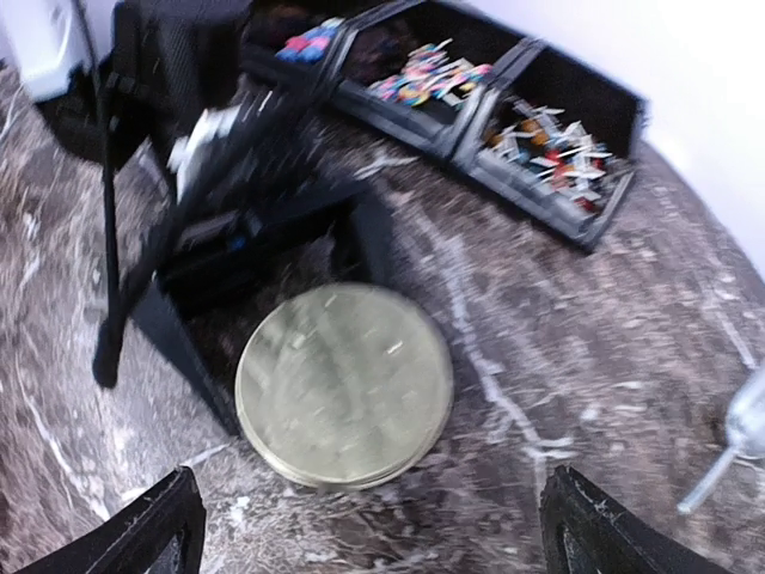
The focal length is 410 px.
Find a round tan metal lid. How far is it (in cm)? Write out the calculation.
Location: (347, 385)
Edges: (236, 386), (452, 386)
Size in the image = 452 - 236 = 216 px
Physical size ≈ 8.3 cm
Depth = focal length * physical size / size in the image = 410 * 8.3 / 216 = 15.8 cm
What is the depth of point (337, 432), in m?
0.141
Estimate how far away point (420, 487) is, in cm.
20.0
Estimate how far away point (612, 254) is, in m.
0.296
